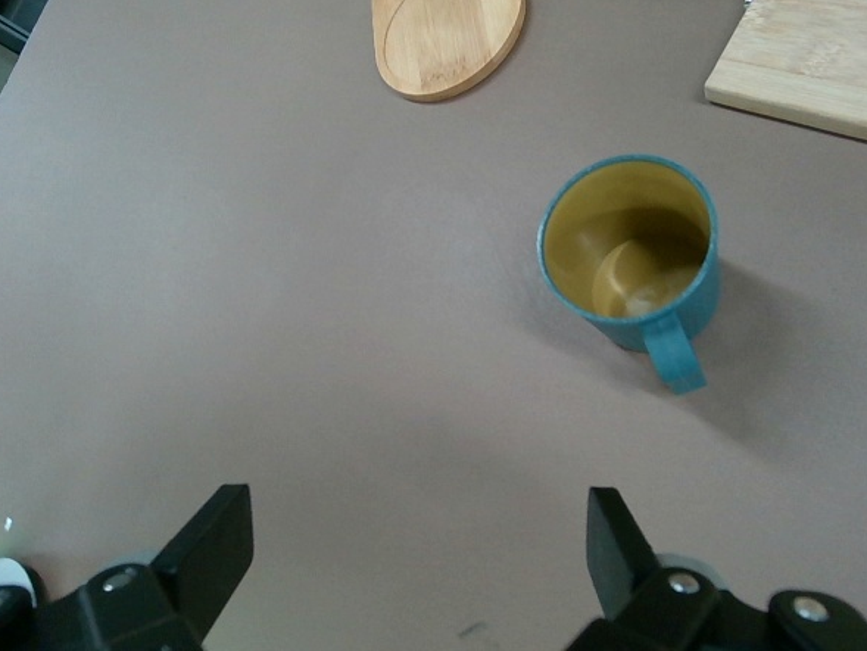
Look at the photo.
How far is it, along the gripper's heading, from the fingertips to the cup at (629, 231)? Round it.

19 centimetres.

Report the cup at (629, 231)'s offset above or below the gripper's aim line in the gripper's own frame. Round it.

9 centimetres up.

Relative to my gripper, is the cup at (629, 231) on the left or the right?

Right.

